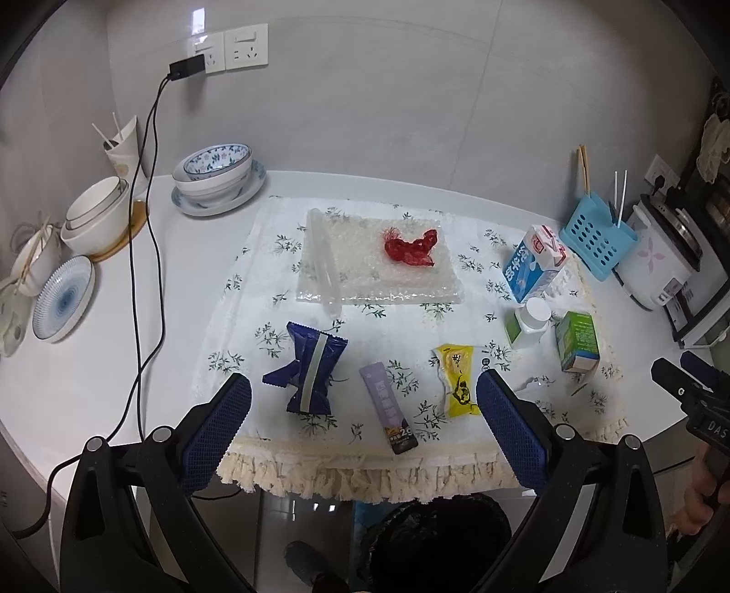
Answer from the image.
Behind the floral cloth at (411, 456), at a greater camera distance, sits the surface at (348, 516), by 547 mm.
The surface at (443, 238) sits 445 mm from the camera.
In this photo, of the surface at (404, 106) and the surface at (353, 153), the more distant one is the surface at (353, 153).
